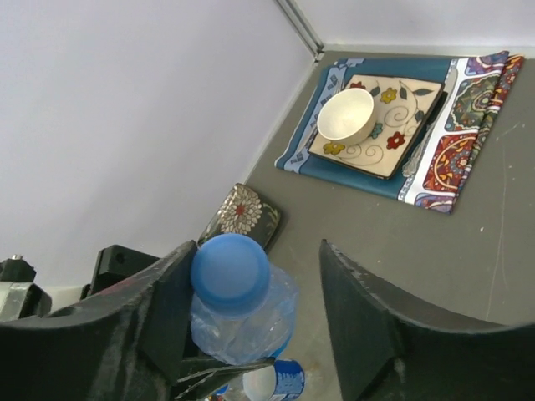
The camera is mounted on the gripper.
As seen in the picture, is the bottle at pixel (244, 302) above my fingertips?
No
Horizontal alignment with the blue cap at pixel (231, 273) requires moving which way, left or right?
Left
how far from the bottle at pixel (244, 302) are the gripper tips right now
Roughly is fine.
~0.03m
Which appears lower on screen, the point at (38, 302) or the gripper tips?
The point at (38, 302)
